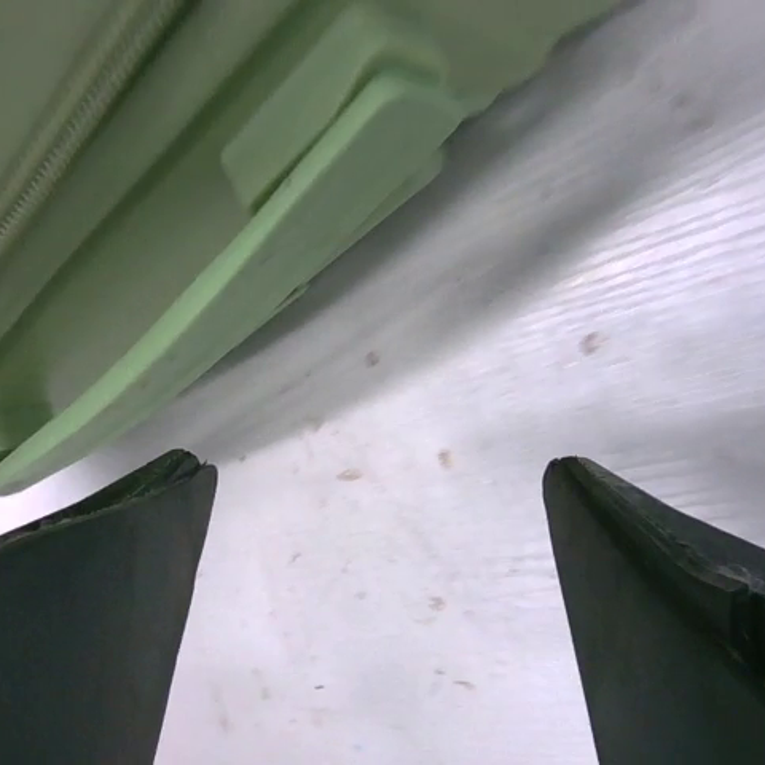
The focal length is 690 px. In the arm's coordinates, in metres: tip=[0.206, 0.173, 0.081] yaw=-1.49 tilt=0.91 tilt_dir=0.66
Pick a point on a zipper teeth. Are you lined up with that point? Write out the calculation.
Zipper teeth: pixel (104, 94)
Going straight down, the gripper lands at: (523, 409)
Offset right in the image ~ -0.021 m
Offset up in the image ~ 0.069 m
Image right, in the arm's axes = (cos(yaw), sin(yaw)) = (cos(-1.49), sin(-1.49)) = (0.081, -0.997)
Image up, in the arm's axes = (-sin(yaw), cos(yaw)) = (0.997, 0.081)
Move = offset right * image right + offset up * image up = -0.021 * (0.081, -0.997) + 0.069 * (0.997, 0.081) = (0.067, 0.027) m
Target = tip + move = (0.206, 0.173) + (0.067, 0.027) = (0.273, 0.200) m
Distance to move = sqrt(0.067**2 + 0.027**2) = 0.072 m
Lined up (within 0.02 m)? 0.072 >= 0.02, so no
